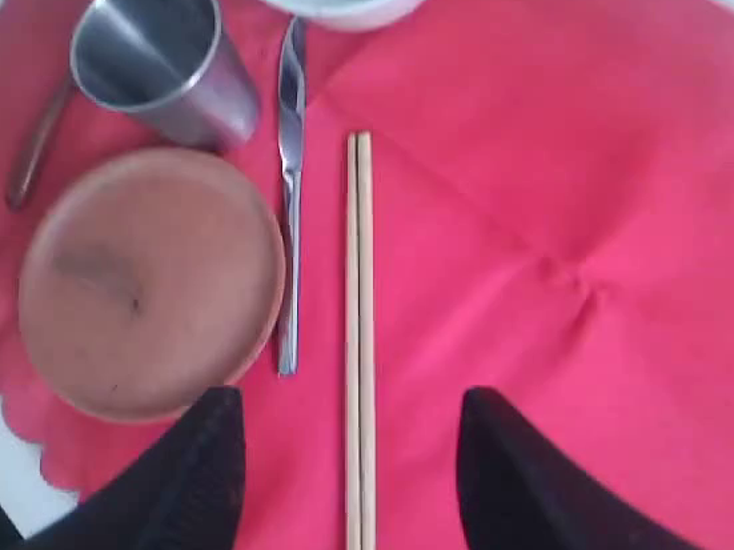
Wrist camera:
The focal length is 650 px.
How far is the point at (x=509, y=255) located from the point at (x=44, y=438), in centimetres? 25.8cm
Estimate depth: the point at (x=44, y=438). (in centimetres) 34.7cm
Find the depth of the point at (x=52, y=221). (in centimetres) 36.0cm
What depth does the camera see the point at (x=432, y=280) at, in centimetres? 32.0cm
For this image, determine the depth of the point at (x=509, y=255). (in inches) 12.4in
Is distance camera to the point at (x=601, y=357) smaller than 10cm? no
